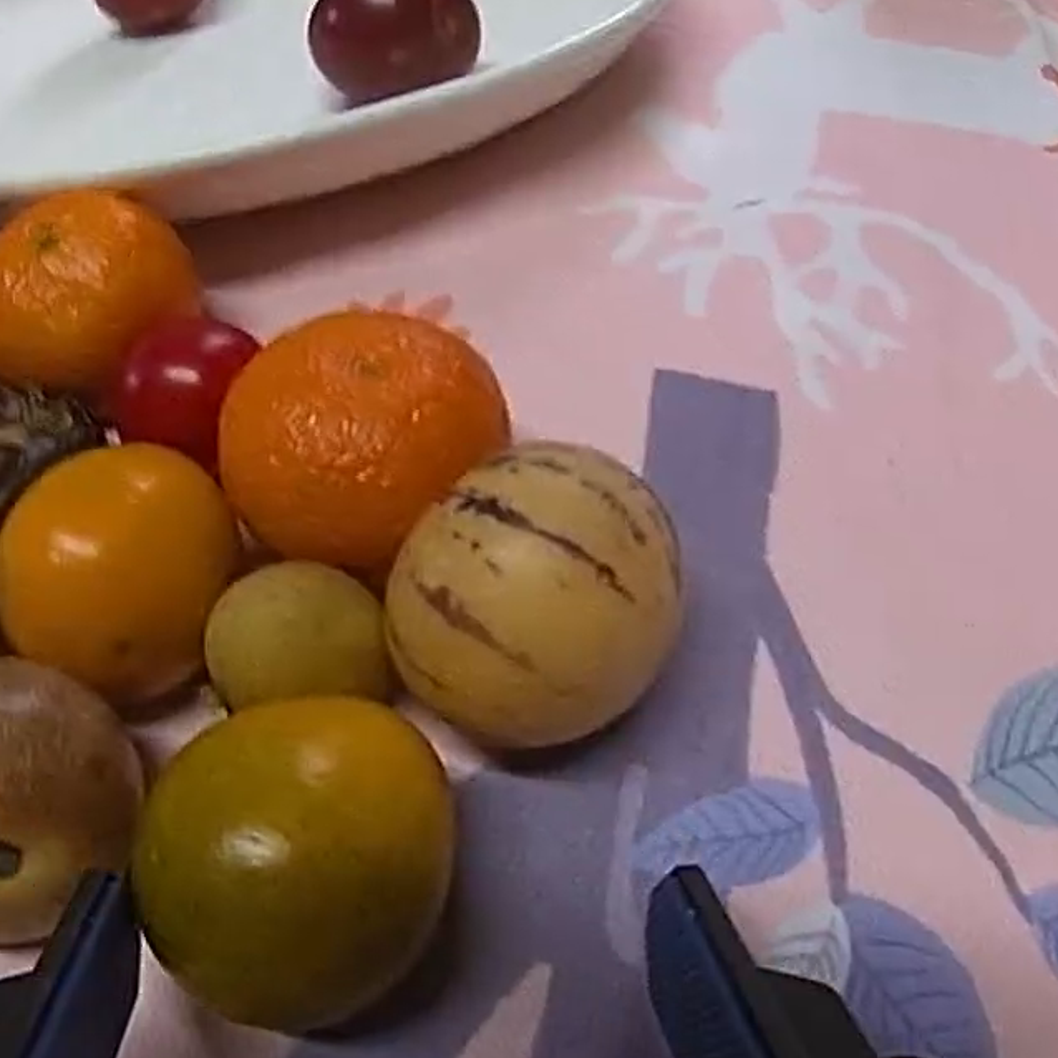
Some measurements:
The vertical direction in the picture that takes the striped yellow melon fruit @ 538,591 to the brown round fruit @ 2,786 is down.
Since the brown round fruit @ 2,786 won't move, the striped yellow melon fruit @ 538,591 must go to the left in the image to meet it.
